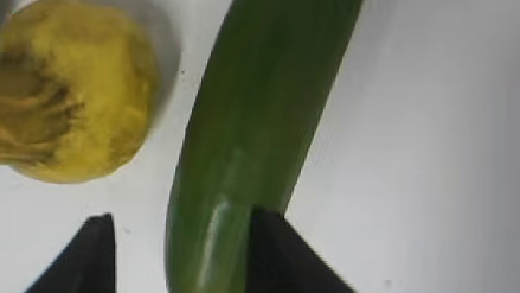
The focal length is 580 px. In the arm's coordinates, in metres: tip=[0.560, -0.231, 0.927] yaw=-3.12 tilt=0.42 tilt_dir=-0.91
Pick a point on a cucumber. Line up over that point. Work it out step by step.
Cucumber: pixel (265, 89)
Spot straight below the gripper: (240, 171)
Error right in the picture ≈ 0.009 m
Error up in the picture ≈ 0.030 m
Picture right, in the arm's axes = (cos(yaw), sin(yaw)) = (cos(-3.12), sin(-3.12)) = (-1.000, -0.022)
Picture up, in the arm's axes = (-sin(yaw), cos(yaw)) = (0.022, -1.000)
Move = error right × picture right + error up × picture up = 0.009 × (-1.000, -0.022) + 0.030 × (0.022, -1.000) = (-0.008, -0.030) m
Target = tip + move = (0.560, -0.231) + (-0.008, -0.030) = (0.552, -0.261) m
Length of the move = √((-0.008)² + (-0.030)²) = 0.031 m
Lined up before the move (within 0.02 m)? 0.031 ≥ 0.02, so no
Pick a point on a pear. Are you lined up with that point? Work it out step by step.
Pear: pixel (53, 91)
Spot straight below the gripper: (240, 171)
Error right in the picture ≈ -0.061 m
Error up in the picture ≈ 0.030 m
Picture right, in the arm's axes = (cos(yaw), sin(yaw)) = (cos(-3.12), sin(-3.12)) = (-1.000, -0.022)
Picture up, in the arm's axes = (-sin(yaw), cos(yaw)) = (0.022, -1.000)
Move = error right × picture right + error up × picture up = -0.061 × (-1.000, -0.022) + 0.030 × (0.022, -1.000) = (0.062, -0.029) m
Target = tip + move = (0.560, -0.231) + (0.062, -0.029) = (0.622, -0.260) m
Length of the move = √(0.062² + (-0.029)²) = 0.068 m
Lined up (within 0.02 m)? 0.068 ≥ 0.02, so no
